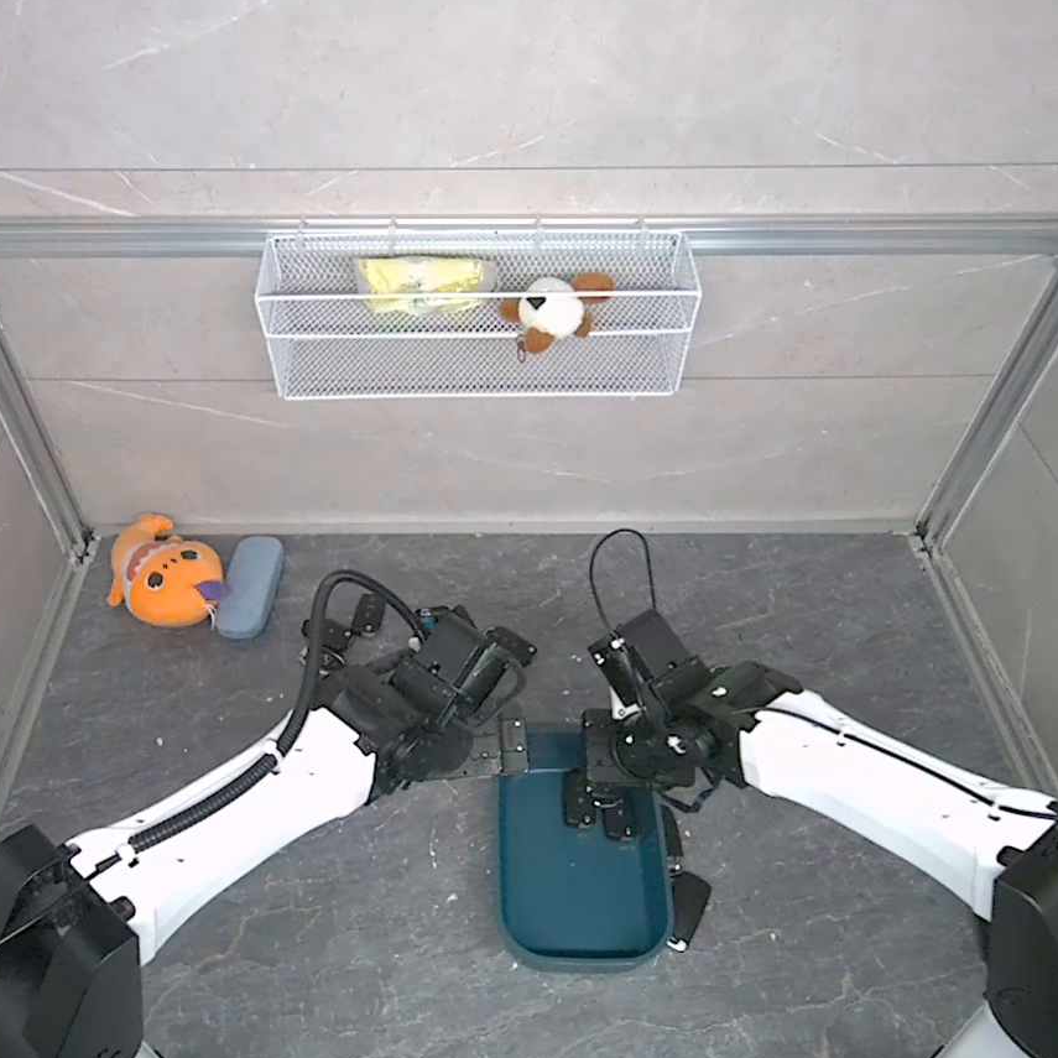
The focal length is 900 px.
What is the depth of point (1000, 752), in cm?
102.2
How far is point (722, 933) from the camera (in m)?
0.88
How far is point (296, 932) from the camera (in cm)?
88.9
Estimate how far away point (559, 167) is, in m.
0.90
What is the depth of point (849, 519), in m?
1.26
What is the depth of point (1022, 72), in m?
0.84
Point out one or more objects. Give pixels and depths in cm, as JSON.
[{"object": "white wire basket", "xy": [538, 313], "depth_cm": 87.3}, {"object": "orange plush toy", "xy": [162, 577], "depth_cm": 107.0}, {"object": "brown white plush dog", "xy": [547, 311], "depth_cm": 87.2}]
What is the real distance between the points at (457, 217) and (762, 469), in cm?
53.0
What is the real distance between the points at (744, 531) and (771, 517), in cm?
5.3
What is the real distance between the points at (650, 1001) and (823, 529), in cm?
70.5
